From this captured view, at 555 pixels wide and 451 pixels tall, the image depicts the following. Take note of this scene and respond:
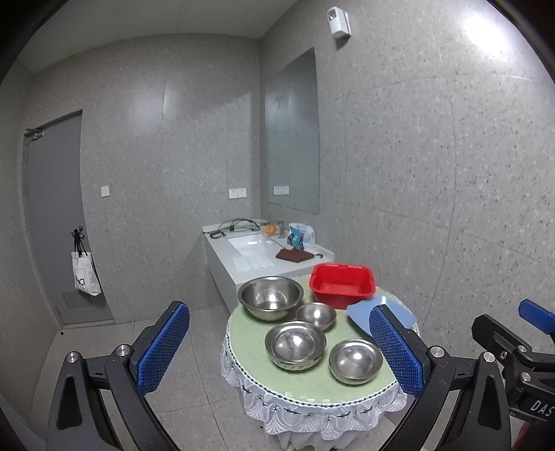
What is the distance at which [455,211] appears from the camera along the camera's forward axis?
560 millimetres

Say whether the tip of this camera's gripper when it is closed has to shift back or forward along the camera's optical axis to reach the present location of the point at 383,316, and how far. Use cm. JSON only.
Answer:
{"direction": "back", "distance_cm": 3.2}

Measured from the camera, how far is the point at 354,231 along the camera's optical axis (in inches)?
41.43

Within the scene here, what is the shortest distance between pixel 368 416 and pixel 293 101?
1.693 meters

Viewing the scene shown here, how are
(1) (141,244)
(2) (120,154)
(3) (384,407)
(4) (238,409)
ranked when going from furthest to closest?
(1) (141,244) > (2) (120,154) > (4) (238,409) > (3) (384,407)

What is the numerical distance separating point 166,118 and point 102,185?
806 millimetres

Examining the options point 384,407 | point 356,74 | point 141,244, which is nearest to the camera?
point 384,407

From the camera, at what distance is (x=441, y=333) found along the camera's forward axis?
0.635 meters

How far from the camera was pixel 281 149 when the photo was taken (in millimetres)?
1566

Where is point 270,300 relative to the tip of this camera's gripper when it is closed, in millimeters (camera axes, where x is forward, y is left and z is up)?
(558, 29, -156)

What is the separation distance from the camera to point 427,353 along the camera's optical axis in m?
0.065

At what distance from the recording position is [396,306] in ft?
1.843

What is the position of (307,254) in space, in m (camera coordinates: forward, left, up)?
(1.281, -0.167, -0.072)

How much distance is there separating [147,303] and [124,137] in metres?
1.579

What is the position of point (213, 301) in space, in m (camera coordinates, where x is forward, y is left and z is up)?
(2.130, 0.689, -0.625)

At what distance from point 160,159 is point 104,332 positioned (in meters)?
1.779

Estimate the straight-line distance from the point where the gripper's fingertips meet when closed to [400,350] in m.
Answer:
0.078

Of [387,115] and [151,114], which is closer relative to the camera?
[387,115]

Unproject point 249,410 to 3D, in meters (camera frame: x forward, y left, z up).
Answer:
(0.426, 0.075, -0.432)

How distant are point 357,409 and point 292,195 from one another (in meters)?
1.394

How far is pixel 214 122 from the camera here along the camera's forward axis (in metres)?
1.655

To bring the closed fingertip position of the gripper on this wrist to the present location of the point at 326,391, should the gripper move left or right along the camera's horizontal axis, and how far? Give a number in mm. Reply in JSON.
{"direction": "right", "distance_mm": 101}

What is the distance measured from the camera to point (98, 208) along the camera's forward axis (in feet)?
4.511

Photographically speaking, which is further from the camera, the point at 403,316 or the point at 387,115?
the point at 387,115

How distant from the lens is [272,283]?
71.1cm

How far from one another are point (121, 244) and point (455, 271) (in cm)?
228.6

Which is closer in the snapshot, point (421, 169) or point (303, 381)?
point (303, 381)
